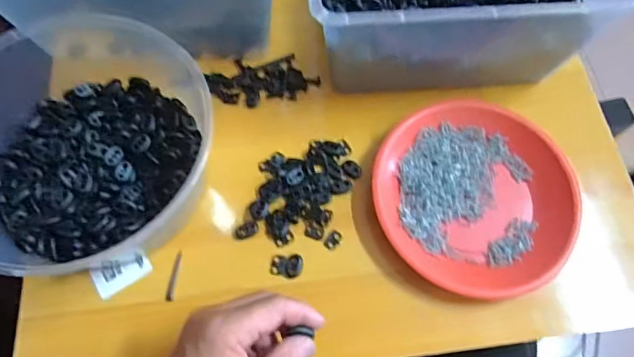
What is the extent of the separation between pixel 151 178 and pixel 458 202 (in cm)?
29.7

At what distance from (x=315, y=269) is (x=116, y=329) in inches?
7.11

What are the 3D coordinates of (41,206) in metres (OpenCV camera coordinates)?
(-0.248, 0.025, 0.414)

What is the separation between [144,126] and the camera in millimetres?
444

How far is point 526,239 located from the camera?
1.397 ft

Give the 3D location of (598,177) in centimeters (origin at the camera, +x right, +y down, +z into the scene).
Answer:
(30.7, -0.2, 48.5)

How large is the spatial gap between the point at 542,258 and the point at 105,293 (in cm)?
39.9

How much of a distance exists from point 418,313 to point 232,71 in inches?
12.43

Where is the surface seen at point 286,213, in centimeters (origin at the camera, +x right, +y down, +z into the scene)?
(-2.9, 3.3, 43.6)

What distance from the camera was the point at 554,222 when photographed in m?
0.42

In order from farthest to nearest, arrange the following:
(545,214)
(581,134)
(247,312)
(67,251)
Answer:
(581,134), (545,214), (67,251), (247,312)

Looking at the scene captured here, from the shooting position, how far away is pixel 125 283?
417mm

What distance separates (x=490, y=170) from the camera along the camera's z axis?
0.45 meters

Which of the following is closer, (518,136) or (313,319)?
(313,319)

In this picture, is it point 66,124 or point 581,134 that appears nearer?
point 66,124

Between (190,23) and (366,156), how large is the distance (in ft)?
0.80

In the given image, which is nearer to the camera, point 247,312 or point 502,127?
point 247,312

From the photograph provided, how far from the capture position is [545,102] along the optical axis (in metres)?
0.52

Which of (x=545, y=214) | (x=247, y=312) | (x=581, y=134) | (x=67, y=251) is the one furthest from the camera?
(x=581, y=134)

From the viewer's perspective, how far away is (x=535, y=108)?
1.735ft

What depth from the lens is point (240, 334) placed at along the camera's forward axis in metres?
0.29

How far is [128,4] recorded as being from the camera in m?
0.47

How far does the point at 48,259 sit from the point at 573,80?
0.56 metres
